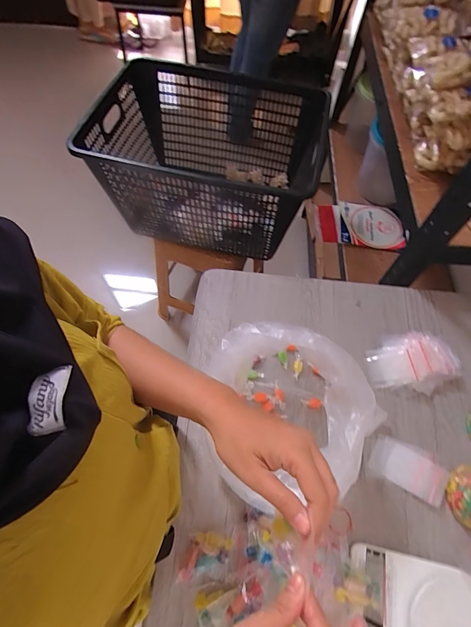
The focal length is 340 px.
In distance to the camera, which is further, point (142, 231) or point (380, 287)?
point (142, 231)

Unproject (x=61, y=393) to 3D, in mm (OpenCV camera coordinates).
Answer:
(-89, 41, 173)

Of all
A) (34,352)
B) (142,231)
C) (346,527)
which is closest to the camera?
(34,352)

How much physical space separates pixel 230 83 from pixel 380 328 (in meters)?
0.833

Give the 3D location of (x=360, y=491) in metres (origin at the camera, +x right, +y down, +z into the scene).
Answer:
(0.177, 0.251, 0.479)

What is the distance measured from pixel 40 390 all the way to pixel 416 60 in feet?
2.722

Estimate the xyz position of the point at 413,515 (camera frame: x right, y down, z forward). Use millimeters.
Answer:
(243, 276, 465)

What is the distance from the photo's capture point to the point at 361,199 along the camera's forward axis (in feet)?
4.006

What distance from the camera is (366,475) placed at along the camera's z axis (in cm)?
48.6

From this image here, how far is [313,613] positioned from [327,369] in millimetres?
266

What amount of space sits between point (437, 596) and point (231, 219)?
0.765m

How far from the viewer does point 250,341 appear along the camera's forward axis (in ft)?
1.470

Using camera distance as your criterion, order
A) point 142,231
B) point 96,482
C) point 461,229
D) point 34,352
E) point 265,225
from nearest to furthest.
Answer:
point 34,352
point 96,482
point 461,229
point 265,225
point 142,231

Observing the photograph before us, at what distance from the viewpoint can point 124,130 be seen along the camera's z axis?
3.303 feet

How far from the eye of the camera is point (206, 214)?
2.781 ft

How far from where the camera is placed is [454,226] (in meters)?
0.545

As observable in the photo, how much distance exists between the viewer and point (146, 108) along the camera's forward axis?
1.041m

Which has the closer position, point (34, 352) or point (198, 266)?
point (34, 352)

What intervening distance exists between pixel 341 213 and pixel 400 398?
2.404 feet

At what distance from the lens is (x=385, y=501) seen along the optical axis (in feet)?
1.554

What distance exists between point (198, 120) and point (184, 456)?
1.005m

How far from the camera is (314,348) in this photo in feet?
1.392

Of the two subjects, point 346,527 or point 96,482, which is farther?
point 346,527
